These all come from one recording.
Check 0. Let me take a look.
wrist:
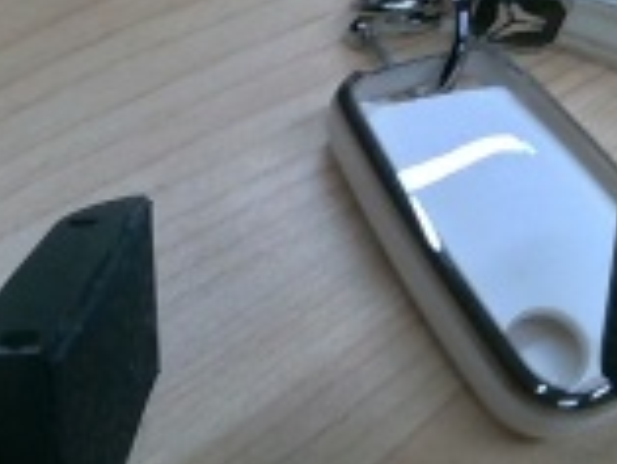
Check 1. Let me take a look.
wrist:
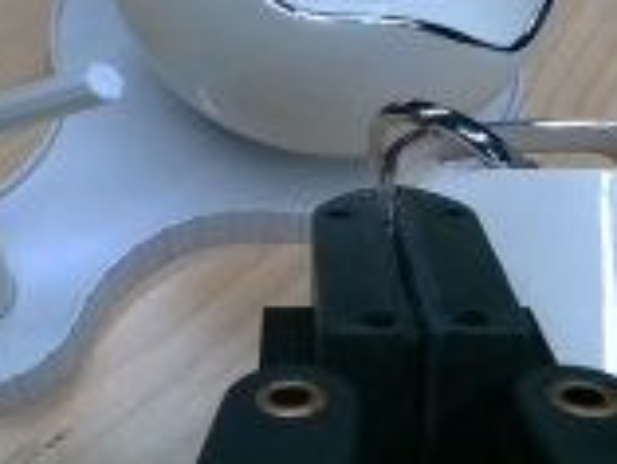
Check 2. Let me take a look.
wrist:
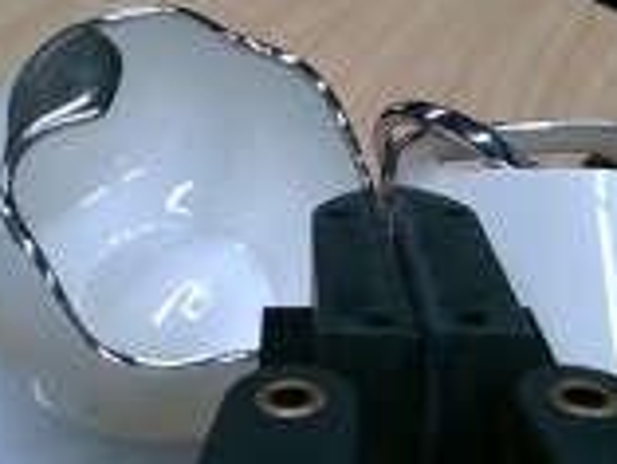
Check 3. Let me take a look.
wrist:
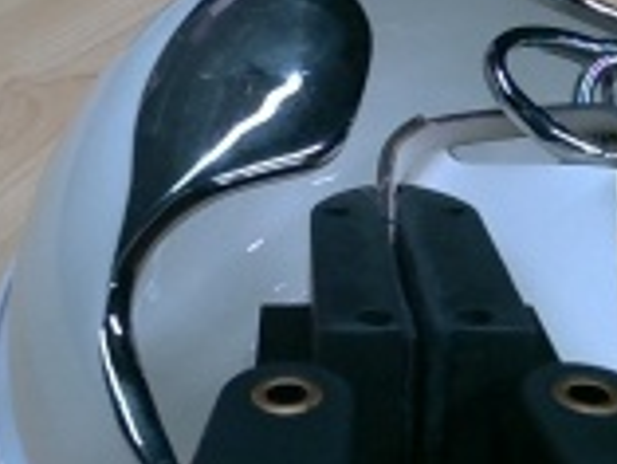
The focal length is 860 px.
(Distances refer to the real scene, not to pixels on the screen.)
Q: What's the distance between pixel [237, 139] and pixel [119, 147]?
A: About 1.6 cm.
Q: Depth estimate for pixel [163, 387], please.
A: About 8.7 cm.
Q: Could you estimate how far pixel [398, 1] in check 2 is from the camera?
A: About 46.4 cm.
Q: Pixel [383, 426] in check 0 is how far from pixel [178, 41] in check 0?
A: About 8.2 cm.
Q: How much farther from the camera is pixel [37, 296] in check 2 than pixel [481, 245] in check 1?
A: 11.3 cm.
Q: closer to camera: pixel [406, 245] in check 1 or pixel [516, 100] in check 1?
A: Pixel [406, 245] in check 1.
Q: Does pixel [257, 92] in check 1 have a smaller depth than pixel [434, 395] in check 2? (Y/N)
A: N.
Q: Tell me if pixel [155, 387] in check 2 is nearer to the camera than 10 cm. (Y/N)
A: N.
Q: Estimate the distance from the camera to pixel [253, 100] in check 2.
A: About 29.6 cm.
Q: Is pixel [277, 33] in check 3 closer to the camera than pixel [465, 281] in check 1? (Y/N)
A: N.
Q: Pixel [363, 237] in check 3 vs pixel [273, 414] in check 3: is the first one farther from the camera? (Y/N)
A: Y.
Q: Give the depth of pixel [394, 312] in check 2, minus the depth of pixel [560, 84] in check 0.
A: -8.2 cm.
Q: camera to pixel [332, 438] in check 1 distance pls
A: About 6.7 cm.
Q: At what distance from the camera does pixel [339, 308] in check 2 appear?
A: About 8.4 cm.
